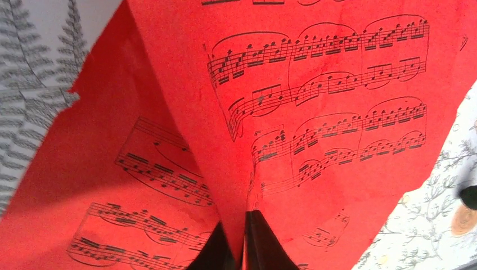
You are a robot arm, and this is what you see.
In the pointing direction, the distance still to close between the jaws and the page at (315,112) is 0.055 metres.
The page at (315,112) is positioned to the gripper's right.
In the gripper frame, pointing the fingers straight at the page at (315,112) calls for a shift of 0.039 metres right and 0.026 metres up.
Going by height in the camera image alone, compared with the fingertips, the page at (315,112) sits higher.
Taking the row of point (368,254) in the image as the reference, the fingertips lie above it.
